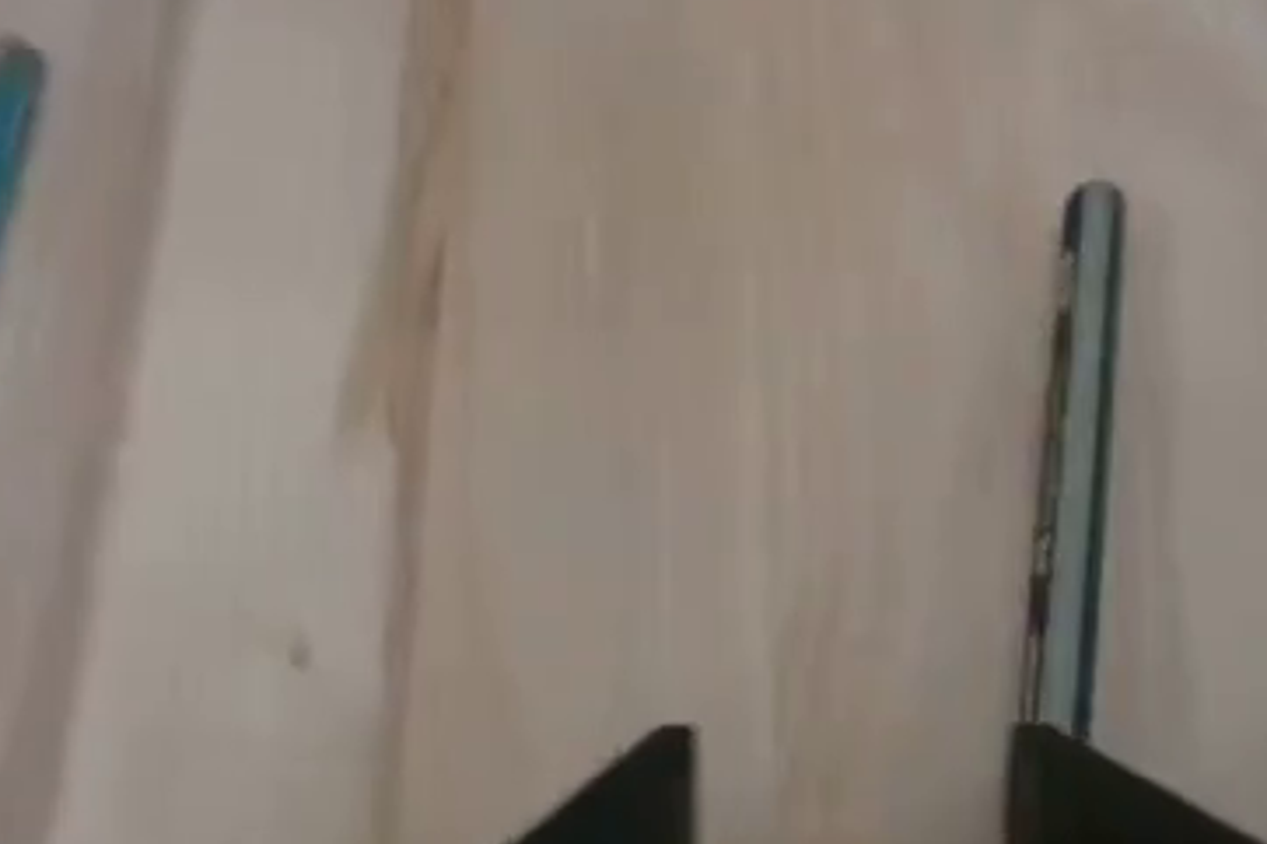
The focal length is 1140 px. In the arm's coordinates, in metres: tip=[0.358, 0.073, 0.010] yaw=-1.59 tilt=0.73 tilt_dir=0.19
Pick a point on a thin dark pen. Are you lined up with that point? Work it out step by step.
Thin dark pen: at (1062, 464)
Spot straight below the gripper: (863, 797)
Offset right in the picture ≈ 0.025 m
Offset up in the picture ≈ 0.038 m
Picture right, in the arm's axes = (cos(yaw), sin(yaw)) = (cos(-1.59), sin(-1.59)) = (-0.019, -1.000)
Picture up, in the arm's axes = (-sin(yaw), cos(yaw)) = (1.000, -0.019)
Move = offset right · picture right + offset up · picture up = 0.025 · (-0.019, -1.000) + 0.038 · (1.000, -0.019) = (0.038, -0.026) m
Target = tip + move = (0.358, 0.073) + (0.038, -0.026) = (0.396, 0.047) m
Length of the move = √(0.038² + (-0.026)²) = 0.046 m
Lined up (within 0.02 m)? 0.046 ≥ 0.02, so no
